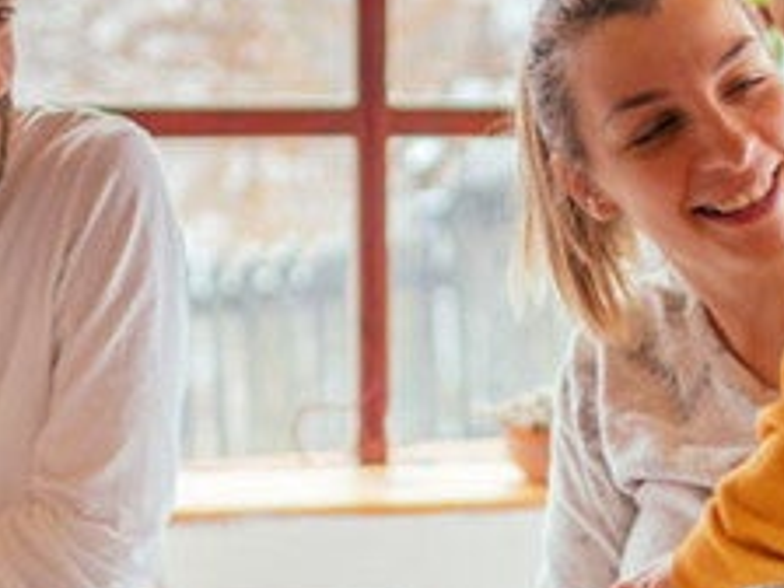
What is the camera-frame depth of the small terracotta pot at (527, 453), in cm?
321.3
